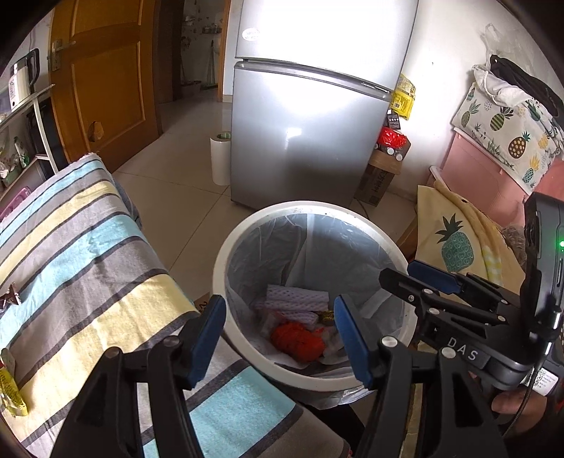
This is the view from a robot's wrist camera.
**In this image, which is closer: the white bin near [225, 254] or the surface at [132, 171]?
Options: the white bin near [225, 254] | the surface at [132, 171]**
the white bin near [225, 254]

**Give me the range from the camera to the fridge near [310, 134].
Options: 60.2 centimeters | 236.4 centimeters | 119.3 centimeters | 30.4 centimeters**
60.2 centimeters

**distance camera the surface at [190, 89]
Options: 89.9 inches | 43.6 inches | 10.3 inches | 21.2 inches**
89.9 inches

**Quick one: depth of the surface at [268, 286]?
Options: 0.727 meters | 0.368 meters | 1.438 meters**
0.368 meters

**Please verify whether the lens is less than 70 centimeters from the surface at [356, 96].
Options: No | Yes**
Yes

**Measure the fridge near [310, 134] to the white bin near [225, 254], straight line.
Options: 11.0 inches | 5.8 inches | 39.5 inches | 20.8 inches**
20.8 inches

